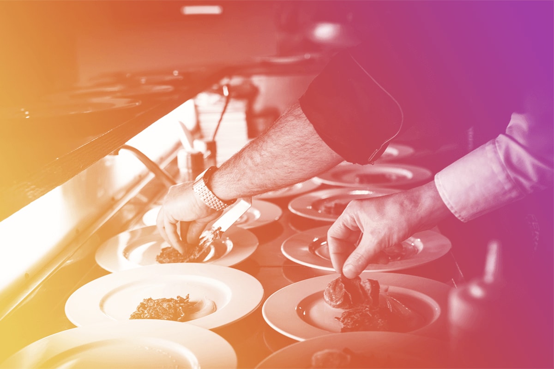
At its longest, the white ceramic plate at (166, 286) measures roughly 0.29 m.
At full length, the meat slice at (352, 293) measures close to 0.08 m.
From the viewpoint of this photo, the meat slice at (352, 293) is 1.17 m away.
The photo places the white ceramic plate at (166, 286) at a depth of 1.26 m.
